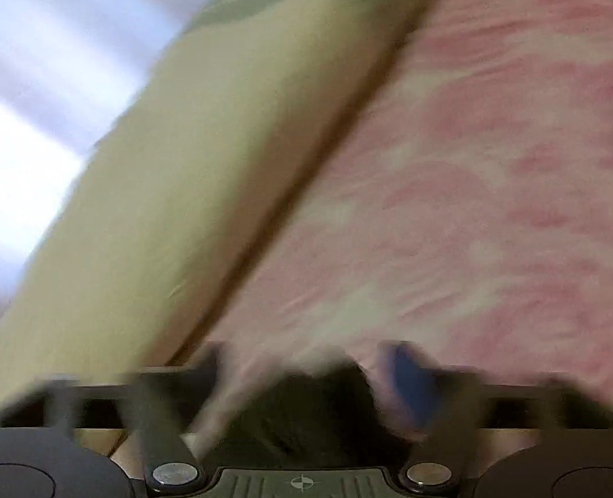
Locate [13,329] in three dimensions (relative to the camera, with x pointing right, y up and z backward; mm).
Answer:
(-623, -174, -758)

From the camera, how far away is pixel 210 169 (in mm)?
434

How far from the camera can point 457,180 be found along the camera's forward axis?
32.4 centimetres

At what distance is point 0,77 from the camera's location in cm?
116.2

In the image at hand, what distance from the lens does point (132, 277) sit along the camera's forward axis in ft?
1.483

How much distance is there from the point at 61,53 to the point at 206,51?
99.9 centimetres

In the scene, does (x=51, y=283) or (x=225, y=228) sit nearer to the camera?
(x=225, y=228)

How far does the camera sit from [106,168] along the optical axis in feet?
2.429

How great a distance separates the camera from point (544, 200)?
0.856 feet

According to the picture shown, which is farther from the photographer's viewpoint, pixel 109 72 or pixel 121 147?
pixel 109 72

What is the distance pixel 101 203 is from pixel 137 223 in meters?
0.220

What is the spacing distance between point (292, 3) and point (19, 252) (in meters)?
1.547

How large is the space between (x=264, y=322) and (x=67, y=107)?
1368 mm

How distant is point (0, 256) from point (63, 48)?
84.8 cm

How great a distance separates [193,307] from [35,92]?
131.9 centimetres

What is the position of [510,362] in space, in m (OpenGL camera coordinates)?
(0.120, -0.067, -0.229)

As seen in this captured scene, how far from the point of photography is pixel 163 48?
1.400m

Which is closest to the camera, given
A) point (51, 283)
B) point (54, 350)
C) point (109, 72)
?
point (54, 350)

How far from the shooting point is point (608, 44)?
0.261m

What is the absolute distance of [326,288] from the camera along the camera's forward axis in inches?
14.56

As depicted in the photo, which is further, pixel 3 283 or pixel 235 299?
pixel 3 283

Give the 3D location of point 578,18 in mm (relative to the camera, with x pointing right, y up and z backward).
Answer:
(246, 207, -292)

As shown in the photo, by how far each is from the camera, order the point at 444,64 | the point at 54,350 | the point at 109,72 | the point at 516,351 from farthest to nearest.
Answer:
the point at 109,72 → the point at 54,350 → the point at 444,64 → the point at 516,351
